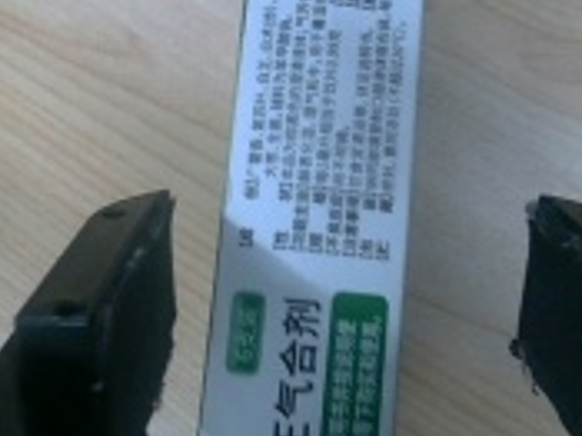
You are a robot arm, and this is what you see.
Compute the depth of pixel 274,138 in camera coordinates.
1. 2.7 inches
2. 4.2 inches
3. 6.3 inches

2

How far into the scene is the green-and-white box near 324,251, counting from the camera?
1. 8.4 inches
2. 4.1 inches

2

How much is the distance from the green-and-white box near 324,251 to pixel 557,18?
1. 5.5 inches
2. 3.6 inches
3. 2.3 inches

1

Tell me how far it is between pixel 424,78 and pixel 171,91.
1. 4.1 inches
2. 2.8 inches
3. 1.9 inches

2

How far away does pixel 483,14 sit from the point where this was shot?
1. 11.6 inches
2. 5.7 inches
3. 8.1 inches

3

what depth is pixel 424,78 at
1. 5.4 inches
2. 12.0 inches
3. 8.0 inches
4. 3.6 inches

3

